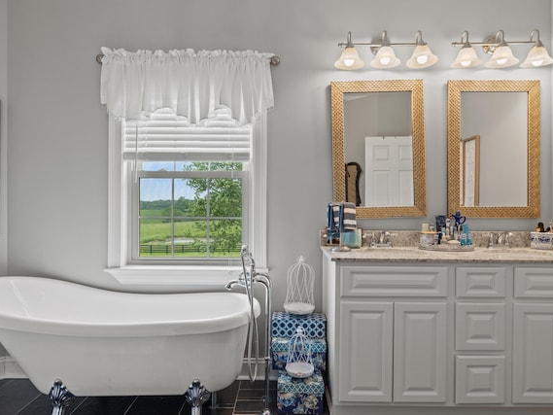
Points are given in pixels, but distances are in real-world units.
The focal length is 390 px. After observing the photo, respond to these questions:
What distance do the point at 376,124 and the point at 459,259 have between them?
105 cm

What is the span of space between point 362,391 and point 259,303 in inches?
30.4

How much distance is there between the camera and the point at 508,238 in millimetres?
2545

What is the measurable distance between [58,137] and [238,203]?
132 centimetres

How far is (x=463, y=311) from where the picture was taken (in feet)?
6.69

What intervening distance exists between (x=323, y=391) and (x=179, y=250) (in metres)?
1.37

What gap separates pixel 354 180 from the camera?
2584mm

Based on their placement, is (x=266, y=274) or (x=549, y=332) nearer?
(x=549, y=332)

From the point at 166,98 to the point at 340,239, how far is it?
147 cm

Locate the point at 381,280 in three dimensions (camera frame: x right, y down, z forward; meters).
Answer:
(0.56, 0.39, 2.05)

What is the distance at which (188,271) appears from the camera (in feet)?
8.57

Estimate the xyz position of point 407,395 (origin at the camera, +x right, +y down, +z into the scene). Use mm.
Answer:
(698, 998, 2046)

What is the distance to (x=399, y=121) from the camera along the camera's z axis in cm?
258

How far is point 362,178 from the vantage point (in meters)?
2.58

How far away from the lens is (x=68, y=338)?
1.90 meters

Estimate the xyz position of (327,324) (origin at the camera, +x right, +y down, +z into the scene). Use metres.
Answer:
(0.32, 0.73, 2.41)

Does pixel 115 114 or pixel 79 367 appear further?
pixel 115 114

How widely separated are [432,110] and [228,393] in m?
2.28

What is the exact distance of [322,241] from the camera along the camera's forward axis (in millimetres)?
2577

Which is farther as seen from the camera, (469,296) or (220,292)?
(220,292)

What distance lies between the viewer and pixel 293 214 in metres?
2.63
